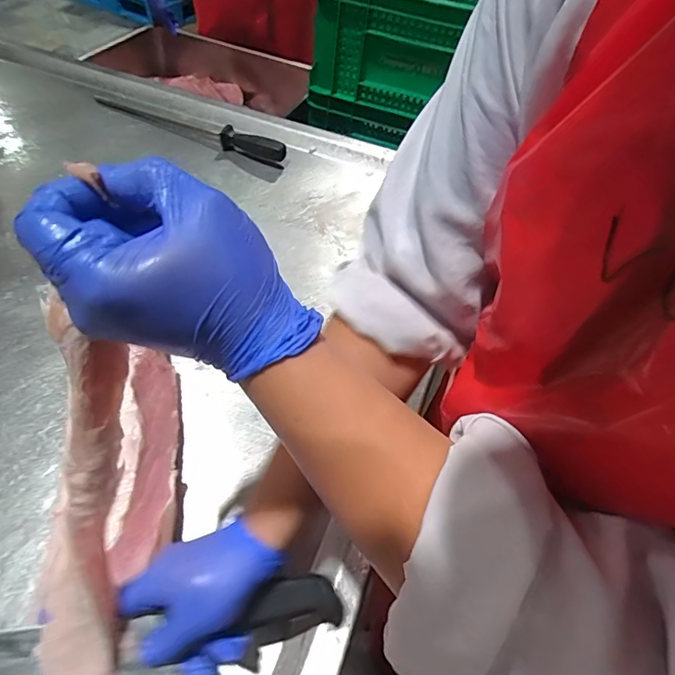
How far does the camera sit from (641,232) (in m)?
0.191

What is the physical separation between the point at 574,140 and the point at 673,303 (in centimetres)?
7.8

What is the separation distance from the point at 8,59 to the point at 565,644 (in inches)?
52.31

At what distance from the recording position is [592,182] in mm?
201

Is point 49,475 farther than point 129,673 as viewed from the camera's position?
Yes

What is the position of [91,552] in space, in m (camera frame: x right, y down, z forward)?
(-0.160, 0.139, 0.305)

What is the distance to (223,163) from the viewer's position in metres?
0.808

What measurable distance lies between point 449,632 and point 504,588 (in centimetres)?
2.6

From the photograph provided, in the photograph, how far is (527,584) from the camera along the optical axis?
181 millimetres

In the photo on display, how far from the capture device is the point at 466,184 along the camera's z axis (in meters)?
0.290

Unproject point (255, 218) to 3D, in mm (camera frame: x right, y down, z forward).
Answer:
(-132, -193, 739)

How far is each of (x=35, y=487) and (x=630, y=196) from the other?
0.547 m

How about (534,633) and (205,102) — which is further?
(205,102)

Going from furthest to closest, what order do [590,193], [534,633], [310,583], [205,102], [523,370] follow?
1. [205,102]
2. [310,583]
3. [523,370]
4. [590,193]
5. [534,633]

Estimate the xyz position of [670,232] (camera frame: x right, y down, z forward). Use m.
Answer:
(0.127, -0.041, 0.183)

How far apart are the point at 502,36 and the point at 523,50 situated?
0.055ft

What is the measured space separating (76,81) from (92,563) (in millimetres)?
974

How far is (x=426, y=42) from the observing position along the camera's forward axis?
1020 mm

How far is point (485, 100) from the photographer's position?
0.260 metres

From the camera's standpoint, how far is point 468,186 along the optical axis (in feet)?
0.952

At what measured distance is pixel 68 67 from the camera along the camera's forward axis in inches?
36.05

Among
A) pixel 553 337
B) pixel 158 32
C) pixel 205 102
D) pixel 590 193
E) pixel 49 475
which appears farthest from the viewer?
pixel 158 32

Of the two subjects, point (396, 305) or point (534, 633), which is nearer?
point (534, 633)
